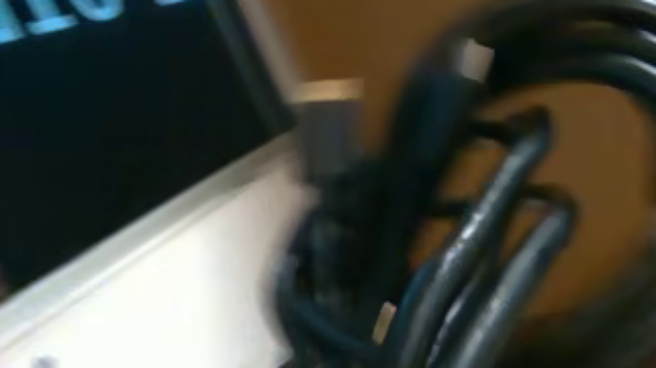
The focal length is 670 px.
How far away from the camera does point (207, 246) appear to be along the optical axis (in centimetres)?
78.2

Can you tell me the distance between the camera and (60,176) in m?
0.721

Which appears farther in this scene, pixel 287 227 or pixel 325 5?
pixel 325 5

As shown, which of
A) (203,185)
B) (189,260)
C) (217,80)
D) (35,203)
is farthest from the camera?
(217,80)

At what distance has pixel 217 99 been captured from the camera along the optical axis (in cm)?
94.7

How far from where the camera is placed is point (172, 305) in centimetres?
71.6

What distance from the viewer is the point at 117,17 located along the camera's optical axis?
0.846 metres

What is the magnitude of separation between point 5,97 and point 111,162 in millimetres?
127

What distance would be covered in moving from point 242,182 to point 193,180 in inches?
2.45

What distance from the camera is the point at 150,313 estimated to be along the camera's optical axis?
0.692 metres

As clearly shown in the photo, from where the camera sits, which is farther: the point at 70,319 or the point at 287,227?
the point at 287,227

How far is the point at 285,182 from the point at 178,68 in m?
0.204

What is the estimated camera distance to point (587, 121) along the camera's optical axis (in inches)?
33.37

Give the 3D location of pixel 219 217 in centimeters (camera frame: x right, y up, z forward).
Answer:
(-13.0, -4.2, 81.1)

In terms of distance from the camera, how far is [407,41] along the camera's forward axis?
3.092ft

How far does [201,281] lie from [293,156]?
279 millimetres

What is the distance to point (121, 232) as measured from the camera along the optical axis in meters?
0.745

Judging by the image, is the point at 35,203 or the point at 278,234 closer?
the point at 35,203

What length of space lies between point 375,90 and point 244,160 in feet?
0.714

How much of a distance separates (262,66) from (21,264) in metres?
0.515

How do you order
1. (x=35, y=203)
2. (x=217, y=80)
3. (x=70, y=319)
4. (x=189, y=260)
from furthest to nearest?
(x=217, y=80) → (x=189, y=260) → (x=35, y=203) → (x=70, y=319)

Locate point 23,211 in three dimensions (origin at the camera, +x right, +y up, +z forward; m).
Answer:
(-0.303, -0.029, 0.679)

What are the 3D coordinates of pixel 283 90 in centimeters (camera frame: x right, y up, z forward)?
(-6.9, 14.3, 106.8)
